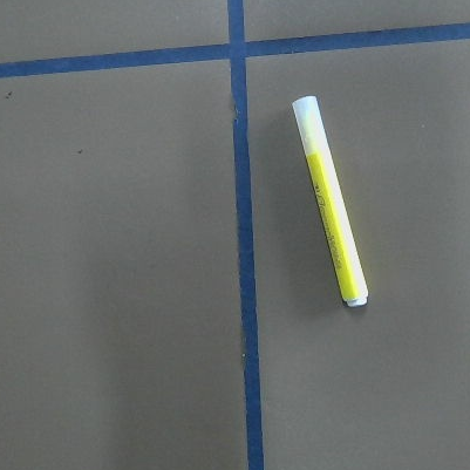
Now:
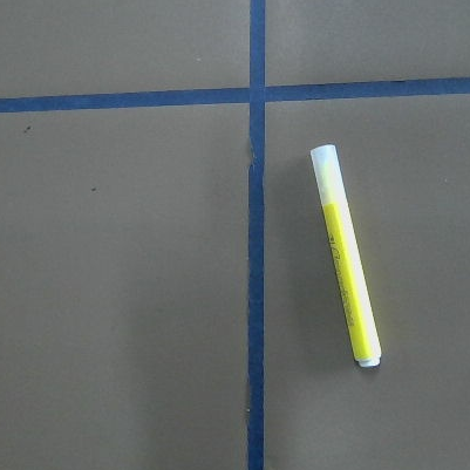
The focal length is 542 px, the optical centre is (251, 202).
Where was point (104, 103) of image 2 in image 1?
[85, 65]
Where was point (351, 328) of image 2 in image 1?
[338, 271]
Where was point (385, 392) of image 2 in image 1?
[372, 329]
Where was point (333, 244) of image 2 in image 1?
[318, 192]
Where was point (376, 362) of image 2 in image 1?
[364, 301]
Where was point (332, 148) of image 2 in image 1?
[313, 99]
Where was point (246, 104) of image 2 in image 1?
[227, 61]
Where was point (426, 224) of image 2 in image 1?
[405, 169]
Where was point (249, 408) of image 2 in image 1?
[244, 353]
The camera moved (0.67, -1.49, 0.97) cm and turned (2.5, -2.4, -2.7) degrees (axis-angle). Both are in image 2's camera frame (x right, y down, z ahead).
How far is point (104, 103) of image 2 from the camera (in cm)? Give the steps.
Same point in image 1: (85, 65)
Lens distortion: small
Without the rotation = (85, 65) rotated by (-2.5, 2.4, 2.7) degrees = (117, 84)
Parallax in y = 84 - 103 = -19 px
Pixels from centre = 84 - 202 = -118 px
Depth = (focal length * move down - pixels from centre * move ahead) / parallax = (542 * (-1.49) - (-118) * 0.97) / (-19) = (-807.58 - (-114.46)) / (-19) = -693.12 / (-19) = 36.5 cm
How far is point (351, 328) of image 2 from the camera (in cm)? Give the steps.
Same point in image 1: (338, 271)
Lens distortion: small
Without the rotation = (338, 271) rotated by (-2.5, 2.4, 2.7) degrees = (358, 300)
Parallax in y = 300 - 328 = -28 px
Pixels from centre = 300 - 202 = 98 px
Depth = (focal length * move down - pixels from centre * move ahead) / parallax = (542 * (-1.49) - 98 * 0.97) / (-28) = (-807.58 - 95.06) / (-28) = -902.64 / (-28) = 32.2 cm
